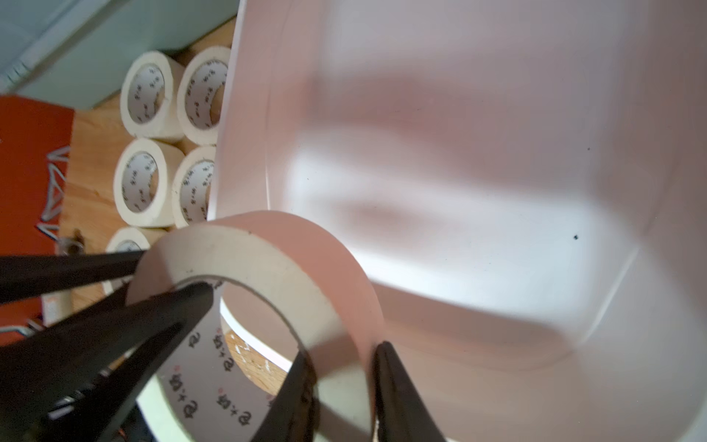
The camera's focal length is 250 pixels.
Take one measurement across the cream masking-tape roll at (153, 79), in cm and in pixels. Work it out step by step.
True size ≈ 12.0 cm
Opposite edges: (151, 138), (152, 51)
Apparent size = √((152 - 151)² + (138 - 51)²) = 87 px
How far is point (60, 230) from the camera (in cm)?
48.5
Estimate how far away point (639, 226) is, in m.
0.181
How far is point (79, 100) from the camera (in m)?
0.435
